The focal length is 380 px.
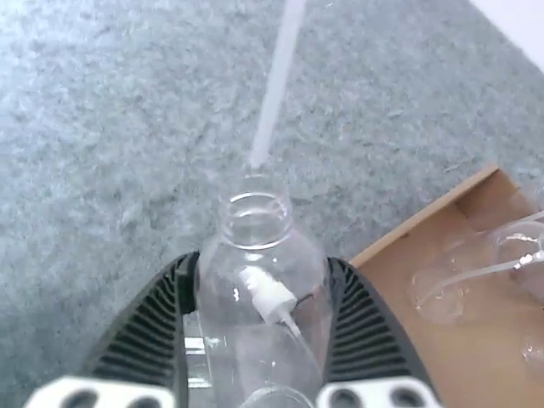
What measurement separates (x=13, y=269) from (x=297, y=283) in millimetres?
187

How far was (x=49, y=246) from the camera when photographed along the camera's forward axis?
0.759ft

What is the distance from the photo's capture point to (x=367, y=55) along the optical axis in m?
0.35

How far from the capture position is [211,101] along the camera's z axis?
0.990 feet

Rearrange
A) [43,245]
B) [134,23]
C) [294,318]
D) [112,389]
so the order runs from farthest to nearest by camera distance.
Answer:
[134,23] → [43,245] → [294,318] → [112,389]

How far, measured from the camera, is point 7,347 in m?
0.20

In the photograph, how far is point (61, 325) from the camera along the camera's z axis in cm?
21.4

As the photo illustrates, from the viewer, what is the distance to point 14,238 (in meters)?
0.23

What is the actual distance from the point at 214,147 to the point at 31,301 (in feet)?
0.49

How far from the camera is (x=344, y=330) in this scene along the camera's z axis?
0.10 m

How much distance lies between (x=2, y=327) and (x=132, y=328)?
16.7 centimetres

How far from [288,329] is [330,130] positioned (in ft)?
0.70

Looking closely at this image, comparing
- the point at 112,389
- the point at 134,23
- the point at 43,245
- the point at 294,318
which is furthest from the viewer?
the point at 134,23

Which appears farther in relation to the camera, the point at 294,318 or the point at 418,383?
the point at 294,318

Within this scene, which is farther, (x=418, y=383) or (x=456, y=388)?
(x=456, y=388)

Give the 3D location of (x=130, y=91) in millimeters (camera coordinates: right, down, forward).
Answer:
(-113, -86, 291)

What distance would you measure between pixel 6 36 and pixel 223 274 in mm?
290

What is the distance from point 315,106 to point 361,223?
106 millimetres

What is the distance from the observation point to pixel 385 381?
0.08 metres

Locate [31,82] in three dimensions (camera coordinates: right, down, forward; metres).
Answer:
(-0.180, -0.088, 0.277)

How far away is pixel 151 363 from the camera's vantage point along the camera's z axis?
86mm

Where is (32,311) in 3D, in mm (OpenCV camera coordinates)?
(-138, 59, 215)
